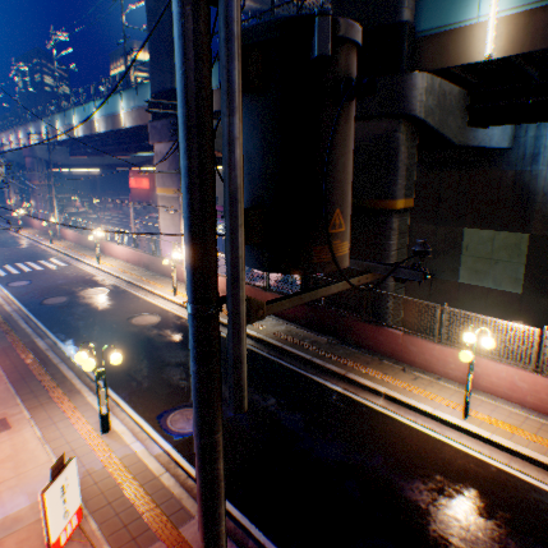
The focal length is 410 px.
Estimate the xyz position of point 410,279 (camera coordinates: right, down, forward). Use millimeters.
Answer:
(1172, 36, 3649)

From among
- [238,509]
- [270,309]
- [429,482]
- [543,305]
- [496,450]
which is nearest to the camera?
[270,309]

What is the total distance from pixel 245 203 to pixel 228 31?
1.12m

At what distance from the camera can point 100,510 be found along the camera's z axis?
7739 millimetres

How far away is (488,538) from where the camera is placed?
25.5 ft

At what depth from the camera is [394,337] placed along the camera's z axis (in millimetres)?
13786

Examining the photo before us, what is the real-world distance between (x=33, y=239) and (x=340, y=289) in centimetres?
4127

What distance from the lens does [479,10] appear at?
12.3m

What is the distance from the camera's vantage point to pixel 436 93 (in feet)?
46.9

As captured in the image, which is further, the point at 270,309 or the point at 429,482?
the point at 429,482

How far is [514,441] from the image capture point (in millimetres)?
10081

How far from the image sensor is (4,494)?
800 cm

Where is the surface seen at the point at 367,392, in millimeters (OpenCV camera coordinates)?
(2681, 3456, 12364)

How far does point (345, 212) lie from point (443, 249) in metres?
22.5

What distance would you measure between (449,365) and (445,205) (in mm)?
12926

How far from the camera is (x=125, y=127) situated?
96.2 ft

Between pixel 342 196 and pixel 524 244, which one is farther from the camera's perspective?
pixel 524 244

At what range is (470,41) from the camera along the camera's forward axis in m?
12.6

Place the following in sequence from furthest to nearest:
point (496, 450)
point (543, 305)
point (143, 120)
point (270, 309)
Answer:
point (143, 120)
point (543, 305)
point (496, 450)
point (270, 309)

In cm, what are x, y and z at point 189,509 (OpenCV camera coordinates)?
(-163, 445, 785)

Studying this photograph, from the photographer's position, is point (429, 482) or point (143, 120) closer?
point (429, 482)

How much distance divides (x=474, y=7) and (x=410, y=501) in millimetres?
13485

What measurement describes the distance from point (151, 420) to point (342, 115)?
10.2 m
